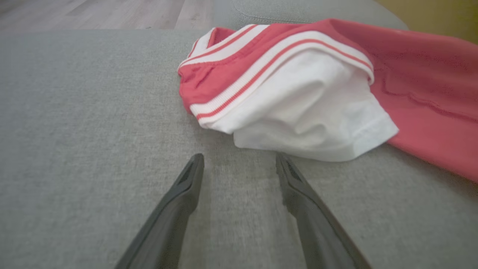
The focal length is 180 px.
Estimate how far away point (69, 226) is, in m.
0.084
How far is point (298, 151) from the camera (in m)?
0.109
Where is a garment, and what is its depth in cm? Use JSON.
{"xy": [278, 79], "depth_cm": 9.5}
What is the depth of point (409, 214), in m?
0.100
